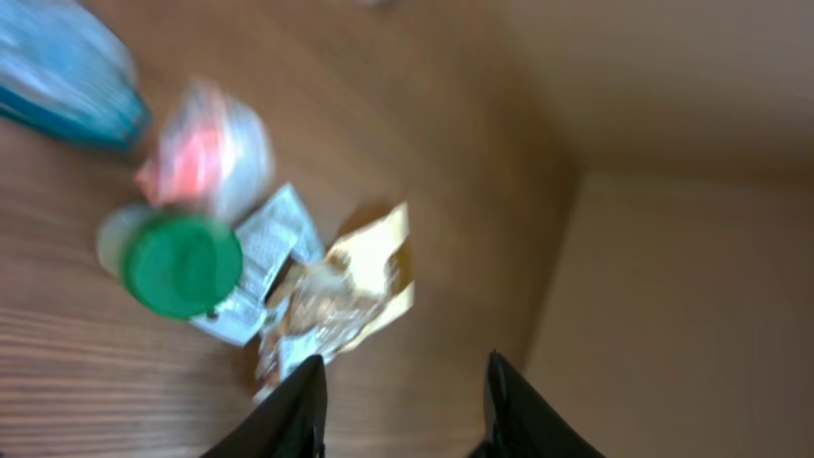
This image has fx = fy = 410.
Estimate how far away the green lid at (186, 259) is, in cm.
23.4
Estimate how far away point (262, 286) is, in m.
0.345
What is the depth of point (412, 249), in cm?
55.7
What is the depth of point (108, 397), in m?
0.307
